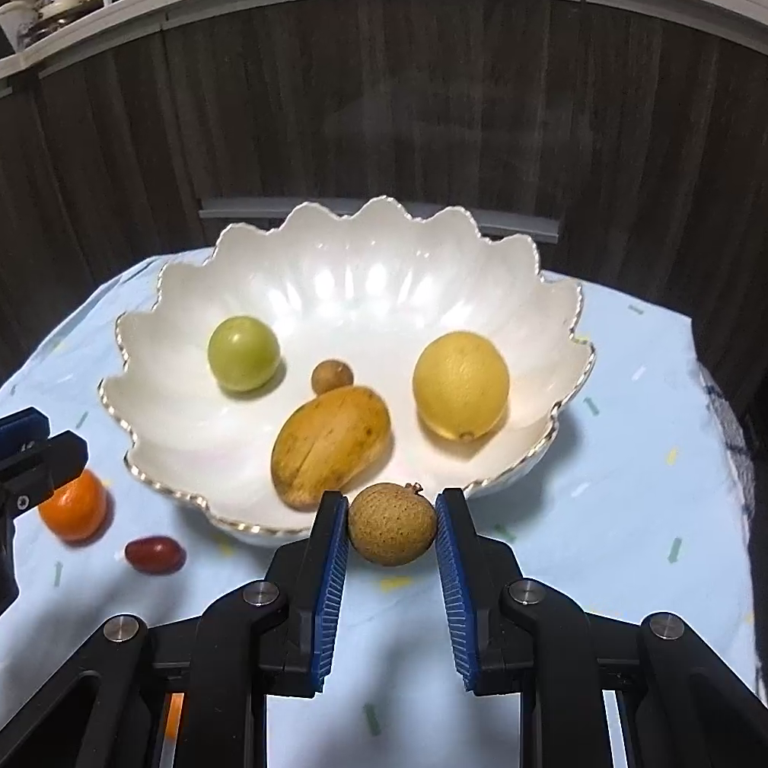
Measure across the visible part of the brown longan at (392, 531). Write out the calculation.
Physical span ≈ 2.1 cm
Edges: (392, 483), (392, 567)
Apparent span = 567 - 483 = 84 px
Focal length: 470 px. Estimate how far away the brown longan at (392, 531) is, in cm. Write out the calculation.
Depth = focal length × physical span / apparent span = 470 × 2.1 / 84 = 11.8 cm
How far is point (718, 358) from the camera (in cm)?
64.6
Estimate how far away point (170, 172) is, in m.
0.680
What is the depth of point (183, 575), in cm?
21.3
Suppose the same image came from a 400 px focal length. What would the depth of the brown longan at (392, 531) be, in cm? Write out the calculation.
Depth = focal length × physical span / apparent span = 400 × 2.1 / 84 = 10.0 cm
